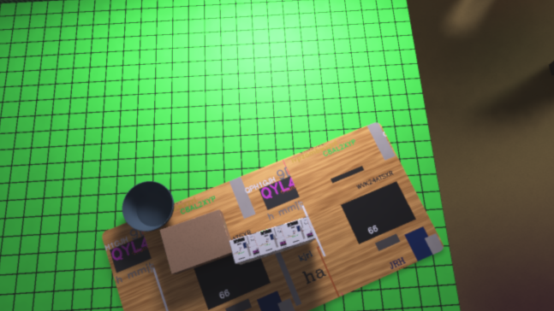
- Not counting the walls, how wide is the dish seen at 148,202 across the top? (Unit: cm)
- approx. 10.6 cm
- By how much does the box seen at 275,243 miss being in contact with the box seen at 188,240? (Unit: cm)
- approx. 0.6 cm
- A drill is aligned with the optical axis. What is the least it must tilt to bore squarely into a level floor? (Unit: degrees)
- approx. 17°
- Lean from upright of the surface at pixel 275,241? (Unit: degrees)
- approx. 90°
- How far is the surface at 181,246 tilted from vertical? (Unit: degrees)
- approx. 90°
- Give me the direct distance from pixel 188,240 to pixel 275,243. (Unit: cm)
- approx. 19.1 cm
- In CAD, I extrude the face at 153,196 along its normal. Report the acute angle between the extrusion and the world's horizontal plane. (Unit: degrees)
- approx. 89°
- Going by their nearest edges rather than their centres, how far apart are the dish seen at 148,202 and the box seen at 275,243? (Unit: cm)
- approx. 14.7 cm
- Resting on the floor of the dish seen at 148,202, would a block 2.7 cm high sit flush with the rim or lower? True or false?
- true
